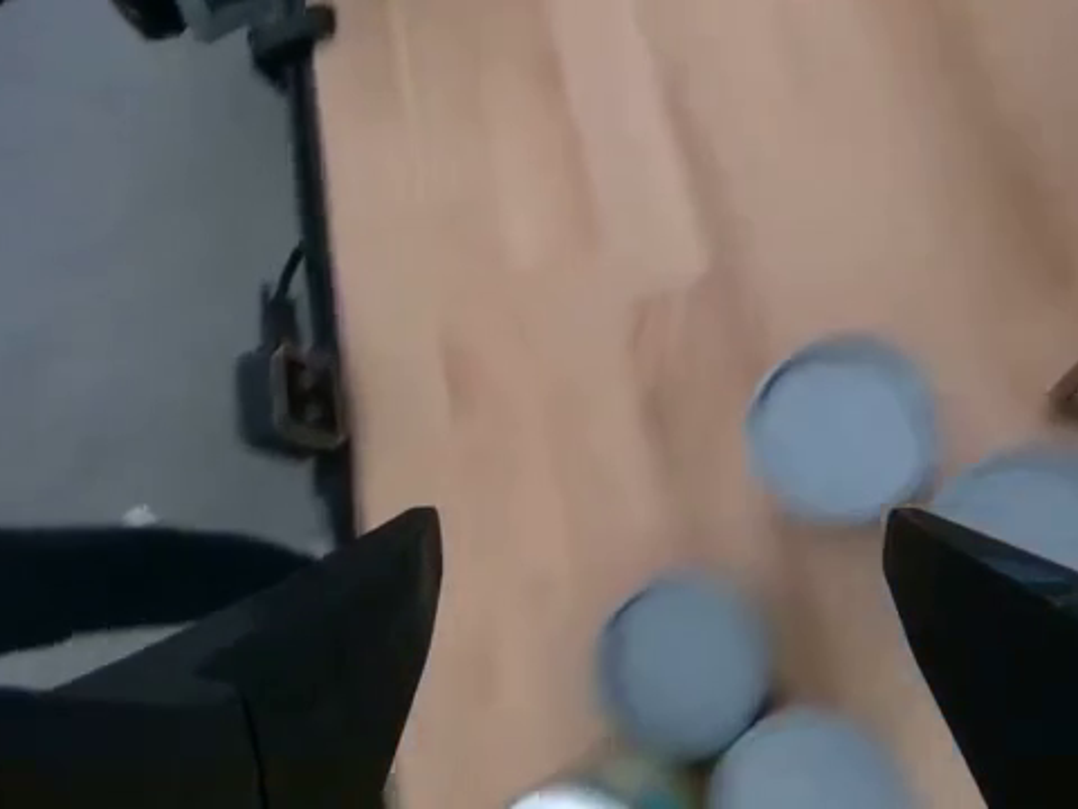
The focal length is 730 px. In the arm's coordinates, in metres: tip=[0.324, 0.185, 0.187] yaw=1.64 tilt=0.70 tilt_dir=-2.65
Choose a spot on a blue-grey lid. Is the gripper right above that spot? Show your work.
Blue-grey lid: at (843, 439)
Spot straight below the gripper: (795, 581)
Error right in the image ≈ 0.024 m
Error up in the image ≈ 0.046 m
Image right, in the arm's axes = (cos(yaw), sin(yaw)) = (cos(1.64), sin(1.64)) = (-0.069, 0.998)
Image up, in the arm's axes = (-sin(yaw), cos(yaw)) = (-0.998, -0.069)
Move = error right * image right + error up * image up = 0.024 * (-0.069, 0.998) + 0.046 * (-0.998, -0.069) = (-0.048, 0.021) m
Target = tip + move = (0.324, 0.185) + (-0.048, 0.021) = (0.276, 0.206) m
Distance to move = sqrt((-0.048)^2 + 0.021^2) = 0.052 m
Lined up (within 0.02 m)? 0.052 >= 0.02, so no
